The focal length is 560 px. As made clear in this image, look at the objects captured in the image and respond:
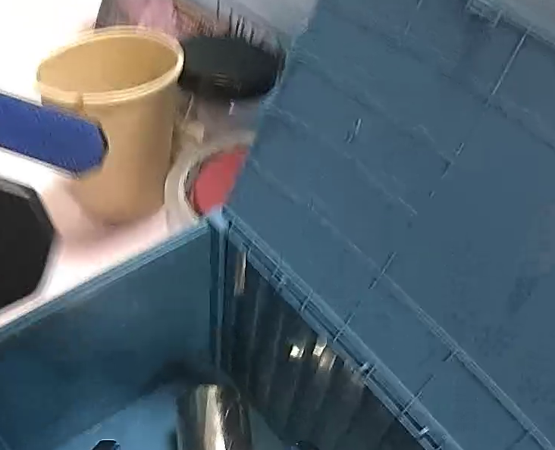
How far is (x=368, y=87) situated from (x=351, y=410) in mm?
107

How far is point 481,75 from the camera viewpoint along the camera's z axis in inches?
5.65

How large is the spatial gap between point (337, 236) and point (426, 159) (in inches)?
1.54

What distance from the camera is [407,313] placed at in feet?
0.535

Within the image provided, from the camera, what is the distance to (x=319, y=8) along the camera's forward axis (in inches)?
6.87

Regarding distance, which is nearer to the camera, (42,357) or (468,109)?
(468,109)

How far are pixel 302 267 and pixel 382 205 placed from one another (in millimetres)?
37

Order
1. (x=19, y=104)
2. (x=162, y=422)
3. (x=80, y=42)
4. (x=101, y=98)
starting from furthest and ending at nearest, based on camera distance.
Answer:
(x=80, y=42) > (x=101, y=98) > (x=162, y=422) > (x=19, y=104)

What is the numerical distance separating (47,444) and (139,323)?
0.069 metres

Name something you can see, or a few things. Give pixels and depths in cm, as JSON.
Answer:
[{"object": "blue plastic toolbox", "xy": [85, 348], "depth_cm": 19.6}]

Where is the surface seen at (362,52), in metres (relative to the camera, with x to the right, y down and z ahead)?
(0.026, -0.053, 0.167)

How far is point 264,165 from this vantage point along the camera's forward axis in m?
0.195

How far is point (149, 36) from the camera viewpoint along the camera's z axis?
30.9cm

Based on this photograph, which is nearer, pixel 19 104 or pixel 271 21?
pixel 19 104

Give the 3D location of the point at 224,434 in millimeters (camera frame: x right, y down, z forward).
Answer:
(-19, 79, 203)

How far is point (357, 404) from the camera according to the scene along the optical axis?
0.182 m

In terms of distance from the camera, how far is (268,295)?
200 millimetres

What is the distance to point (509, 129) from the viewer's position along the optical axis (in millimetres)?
140
